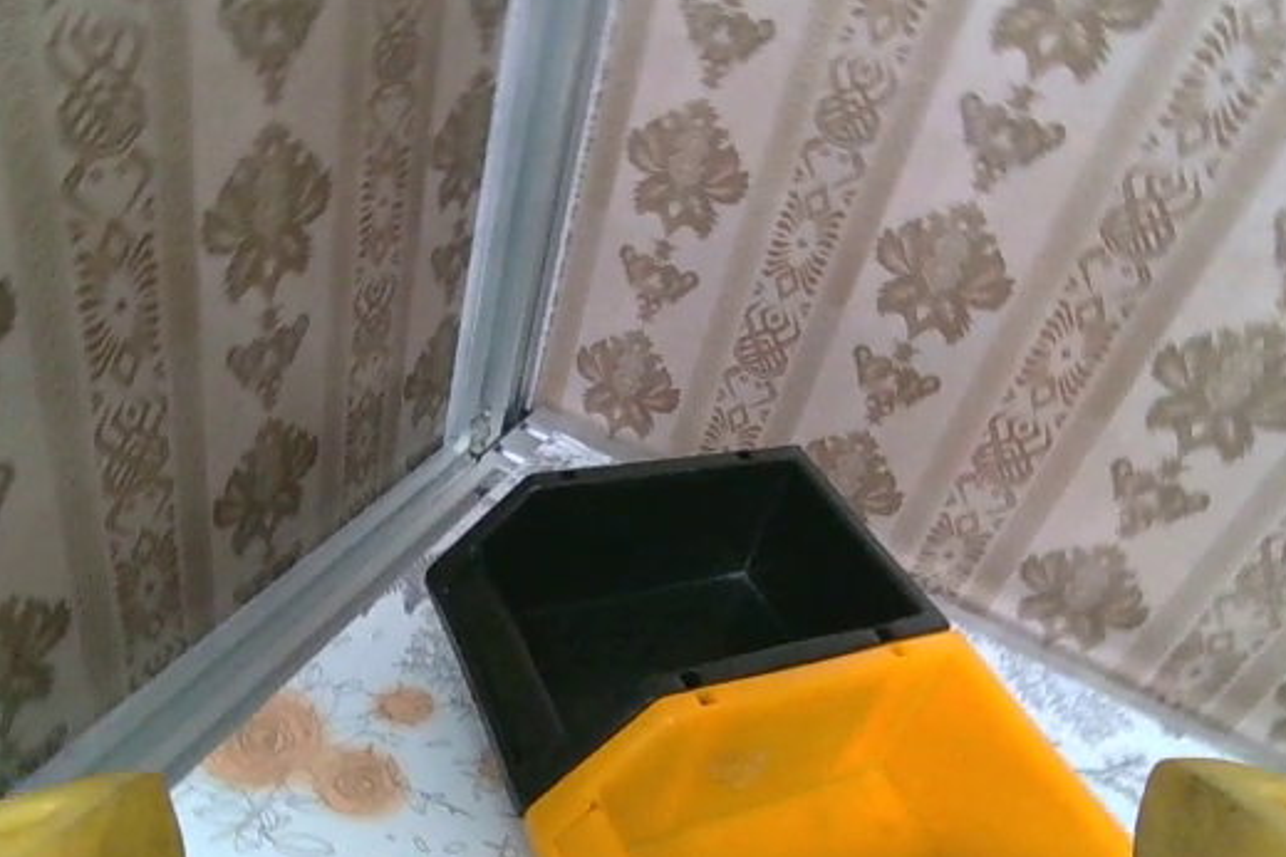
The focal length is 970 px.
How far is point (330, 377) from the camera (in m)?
0.463
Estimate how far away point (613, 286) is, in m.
0.556
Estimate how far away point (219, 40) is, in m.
0.311
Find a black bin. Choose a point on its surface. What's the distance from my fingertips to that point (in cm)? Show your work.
Where the fingertips would meet: pixel (656, 810), depth: about 9.4 cm
Black bin: pixel (680, 593), depth: about 48.5 cm
Forward = object depth - fingertip depth = 48.5 - 9.4 = 39.1 cm
Right of the fingertips: about 1.9 cm
Down from the fingertips: about 3.4 cm
Straight-line distance = sqrt(forward^2 + right^2 + down^2) = sqrt(39.1^2 + 1.9^2 + 3.4^2) = 39.3 cm
